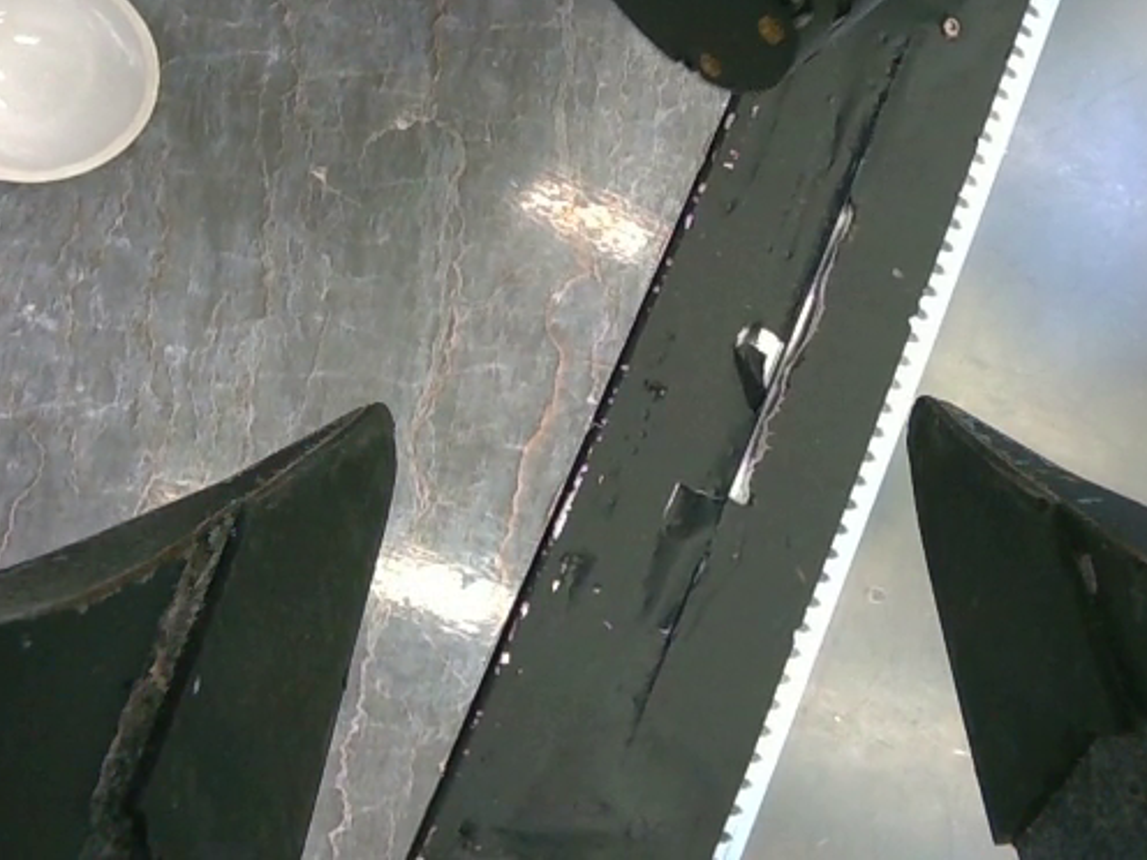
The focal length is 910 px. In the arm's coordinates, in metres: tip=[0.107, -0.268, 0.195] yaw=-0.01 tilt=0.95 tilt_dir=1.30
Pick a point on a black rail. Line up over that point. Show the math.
Black rail: at (775, 445)
Where the gripper would land: (474, 374)
Offset right in the picture ~ 0.121 m
Offset up in the picture ~ -0.030 m
Picture right, in the arm's axes = (cos(yaw), sin(yaw)) = (cos(-0.01), sin(-0.01)) = (1.000, -0.010)
Picture up, in the arm's axes = (-sin(yaw), cos(yaw)) = (0.010, 1.000)
Move = offset right * picture right + offset up * picture up = 0.121 * (1.000, -0.010) + (-0.030) * (0.010, 1.000) = (0.121, -0.031) m
Goal = tip + move = (0.107, -0.268) + (0.121, -0.031) = (0.228, -0.299) m
Length of the move = sqrt(0.121**2 + (-0.031)**2) = 0.125 m
Already lined up (within 0.02 m)? 0.125 >= 0.02, so no
